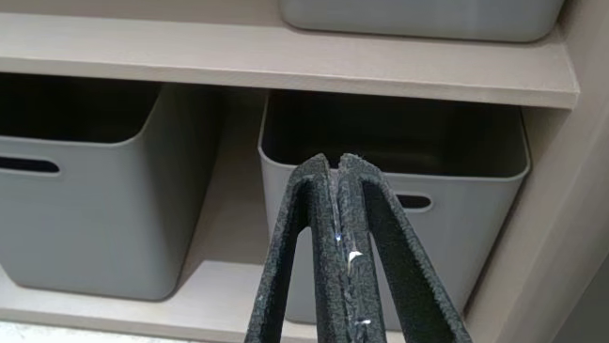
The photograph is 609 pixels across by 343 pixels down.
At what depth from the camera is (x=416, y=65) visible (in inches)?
20.08

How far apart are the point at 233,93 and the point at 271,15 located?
52.6 cm

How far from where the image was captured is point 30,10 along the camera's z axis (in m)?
0.56

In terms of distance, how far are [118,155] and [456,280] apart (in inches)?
15.56

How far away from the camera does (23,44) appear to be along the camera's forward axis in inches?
20.59

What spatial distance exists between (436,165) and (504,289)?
25.1cm

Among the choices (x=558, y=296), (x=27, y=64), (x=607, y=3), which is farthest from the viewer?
(x=558, y=296)

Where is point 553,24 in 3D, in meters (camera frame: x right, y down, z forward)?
(0.204, -0.121, 0.516)

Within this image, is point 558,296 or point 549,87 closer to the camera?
point 549,87

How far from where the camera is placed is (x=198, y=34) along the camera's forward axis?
53.9 centimetres

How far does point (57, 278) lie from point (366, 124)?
46.6 centimetres

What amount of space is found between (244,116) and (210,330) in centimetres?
41.4

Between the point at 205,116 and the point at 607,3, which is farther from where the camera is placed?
the point at 205,116

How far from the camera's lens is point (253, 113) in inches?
42.66

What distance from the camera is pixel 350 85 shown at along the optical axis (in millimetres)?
502

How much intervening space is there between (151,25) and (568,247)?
0.42 m

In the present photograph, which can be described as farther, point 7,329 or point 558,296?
point 7,329

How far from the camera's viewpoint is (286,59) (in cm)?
51.3

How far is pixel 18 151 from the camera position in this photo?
2.004ft

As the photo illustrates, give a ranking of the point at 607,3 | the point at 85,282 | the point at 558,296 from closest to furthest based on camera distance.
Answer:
the point at 607,3 < the point at 558,296 < the point at 85,282

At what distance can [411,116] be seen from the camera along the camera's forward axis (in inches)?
33.23

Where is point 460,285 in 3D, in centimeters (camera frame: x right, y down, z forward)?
(17.8, 13.1, 70.6)

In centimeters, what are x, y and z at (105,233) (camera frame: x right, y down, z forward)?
(-23.3, 7.2, 70.3)
